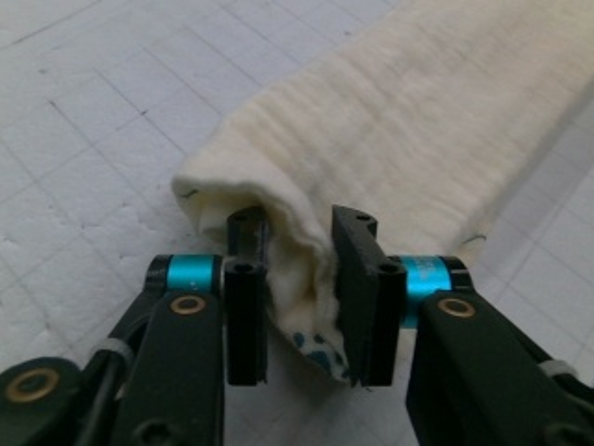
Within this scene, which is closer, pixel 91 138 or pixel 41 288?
pixel 41 288

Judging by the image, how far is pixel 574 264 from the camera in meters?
0.134

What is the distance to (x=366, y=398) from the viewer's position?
10.1 centimetres

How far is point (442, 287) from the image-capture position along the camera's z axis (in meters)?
0.079

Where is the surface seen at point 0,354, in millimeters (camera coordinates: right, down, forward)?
(-70, 31, 89)

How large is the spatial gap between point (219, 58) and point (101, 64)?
0.043m

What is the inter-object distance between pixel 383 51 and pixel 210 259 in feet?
0.364

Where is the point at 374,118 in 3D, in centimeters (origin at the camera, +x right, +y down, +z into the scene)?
(2.4, -3.3, 13.0)

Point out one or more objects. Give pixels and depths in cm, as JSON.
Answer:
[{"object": "cloth", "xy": [424, 119], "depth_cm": 13.9}]

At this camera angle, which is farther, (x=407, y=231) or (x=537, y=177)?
(x=537, y=177)

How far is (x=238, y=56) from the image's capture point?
0.150 m

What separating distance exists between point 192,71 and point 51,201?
0.067m

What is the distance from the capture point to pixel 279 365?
0.097 m

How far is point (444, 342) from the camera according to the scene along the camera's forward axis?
0.063 m

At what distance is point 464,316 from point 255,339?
36mm

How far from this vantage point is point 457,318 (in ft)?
0.223

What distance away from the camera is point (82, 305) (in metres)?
0.098
